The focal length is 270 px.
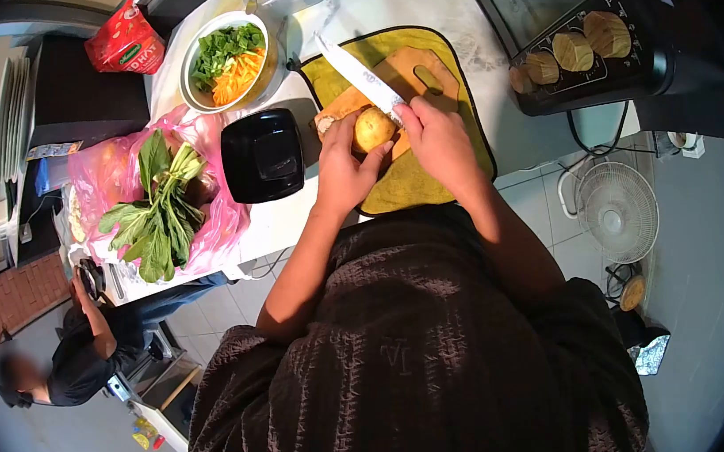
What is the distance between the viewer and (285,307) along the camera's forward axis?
350mm

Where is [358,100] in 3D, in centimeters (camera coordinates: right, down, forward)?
(-0.4, -19.3, 38.9)

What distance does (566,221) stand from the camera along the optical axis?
117.1cm

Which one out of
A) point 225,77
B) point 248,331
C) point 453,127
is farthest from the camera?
point 225,77

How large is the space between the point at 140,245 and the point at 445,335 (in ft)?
1.61

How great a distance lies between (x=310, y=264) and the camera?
35.6 cm

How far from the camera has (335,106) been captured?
0.40m

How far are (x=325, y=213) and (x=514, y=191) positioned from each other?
4.616ft

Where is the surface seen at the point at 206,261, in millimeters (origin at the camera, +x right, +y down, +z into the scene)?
(-305, 69, 469)

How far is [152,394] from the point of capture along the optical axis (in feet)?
5.02

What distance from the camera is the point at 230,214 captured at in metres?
0.44

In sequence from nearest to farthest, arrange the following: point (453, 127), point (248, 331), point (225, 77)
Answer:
point (453, 127)
point (248, 331)
point (225, 77)

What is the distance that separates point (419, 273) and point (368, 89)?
0.760ft

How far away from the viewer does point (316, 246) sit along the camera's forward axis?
0.36m

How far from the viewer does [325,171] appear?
13.78 inches

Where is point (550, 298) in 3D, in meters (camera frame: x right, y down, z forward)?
(0.226, 0.084, 0.260)

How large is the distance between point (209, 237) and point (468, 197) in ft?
1.32

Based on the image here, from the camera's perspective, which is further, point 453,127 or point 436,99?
point 436,99

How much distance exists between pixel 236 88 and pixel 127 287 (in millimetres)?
781

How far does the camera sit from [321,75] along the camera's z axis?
395mm

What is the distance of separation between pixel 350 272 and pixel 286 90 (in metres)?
0.32

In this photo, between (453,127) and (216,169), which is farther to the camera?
(216,169)
